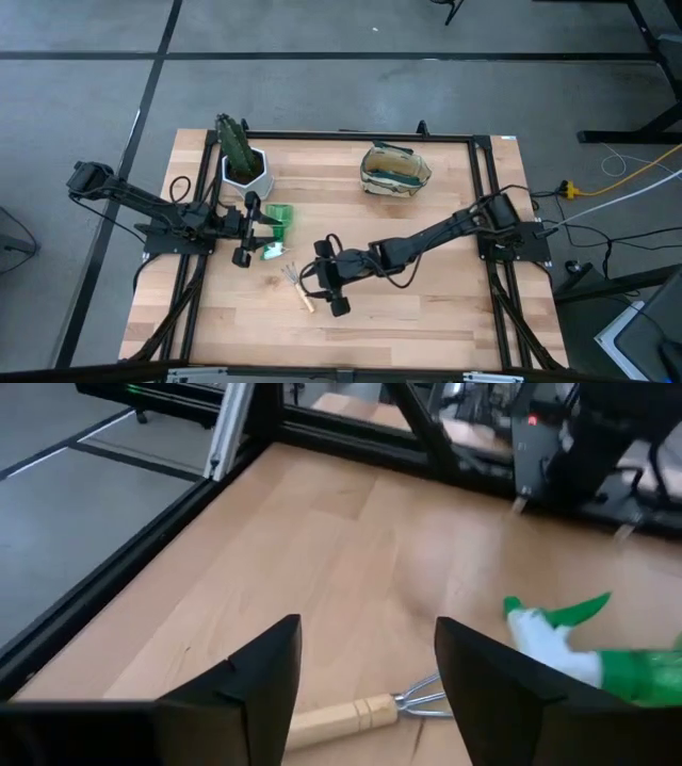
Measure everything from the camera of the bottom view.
**Question:** Before grasping, in my camera's picture, do I need to go up or down to point straight at the rake at column 357, row 713? Tell me briefly.
**Answer:** Should be down.

**Question:** If the hand keeps moving straight where it points, how far until the fingertips are level with the rake at column 357, row 713? (in centimeters) Tell me briefly.
**Answer:** Around 6.0 centimeters to go.

